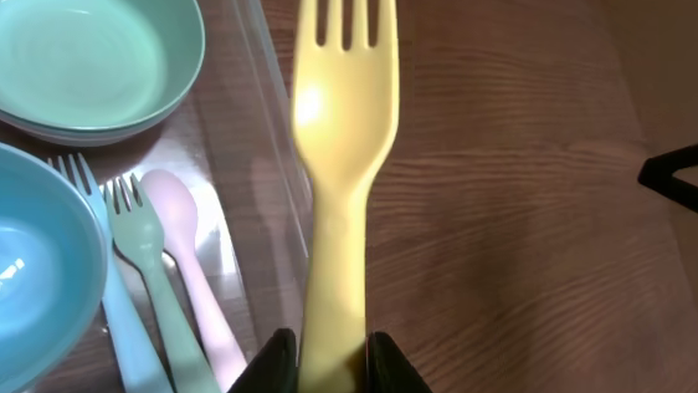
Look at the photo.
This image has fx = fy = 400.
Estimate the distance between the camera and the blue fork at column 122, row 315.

8.5 in

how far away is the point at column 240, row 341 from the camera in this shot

10.2 in

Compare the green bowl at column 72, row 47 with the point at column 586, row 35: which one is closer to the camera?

The green bowl at column 72, row 47

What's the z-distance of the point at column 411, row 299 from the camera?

13.6 in

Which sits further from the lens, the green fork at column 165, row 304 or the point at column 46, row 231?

The green fork at column 165, row 304

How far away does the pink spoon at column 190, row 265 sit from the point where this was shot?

9.8 in

